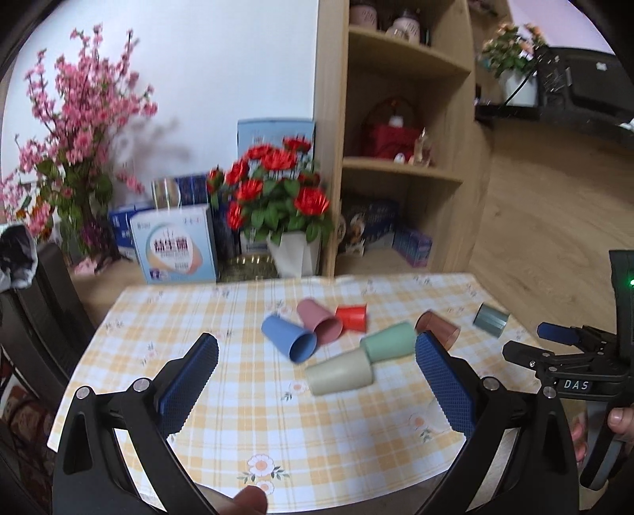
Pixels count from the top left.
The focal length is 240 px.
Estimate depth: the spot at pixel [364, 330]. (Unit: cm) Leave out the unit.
52.0

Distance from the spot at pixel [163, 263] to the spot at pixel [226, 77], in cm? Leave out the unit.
72.9

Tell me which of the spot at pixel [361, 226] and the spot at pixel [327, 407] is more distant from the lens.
spot at pixel [361, 226]

